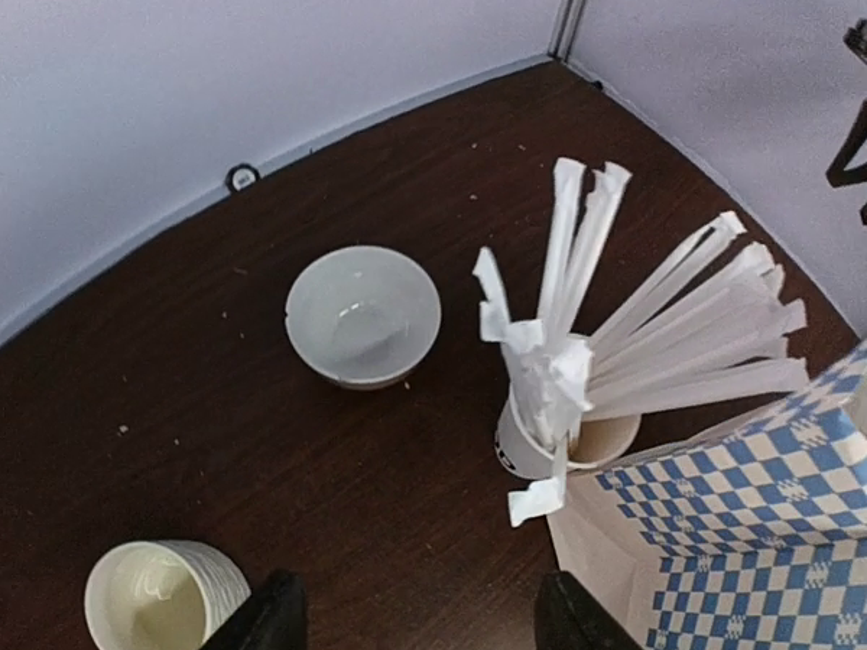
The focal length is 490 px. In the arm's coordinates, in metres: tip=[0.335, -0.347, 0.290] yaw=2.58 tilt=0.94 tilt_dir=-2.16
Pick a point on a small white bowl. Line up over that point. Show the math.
Small white bowl: at (363, 314)
Where the gripper would land: (409, 595)
Error right in the image ≈ -0.041 m
Error up in the image ≈ 0.223 m
Image right, in the arm's axes = (cos(yaw), sin(yaw)) = (cos(2.58), sin(2.58)) = (-0.846, 0.533)
Image up, in the arm's axes = (-sin(yaw), cos(yaw)) = (-0.533, -0.846)
Move = error right * image right + error up * image up = -0.041 * (-0.846, 0.533) + 0.223 * (-0.533, -0.846) = (-0.084, -0.211) m
New position = tip + move = (0.335, -0.347) + (-0.084, -0.211) = (0.251, -0.558) m
Length of the move = sqrt((-0.084)^2 + (-0.211)^2) = 0.227 m
Lined up before the move (within 0.02 m)? 0.227 >= 0.02, so no
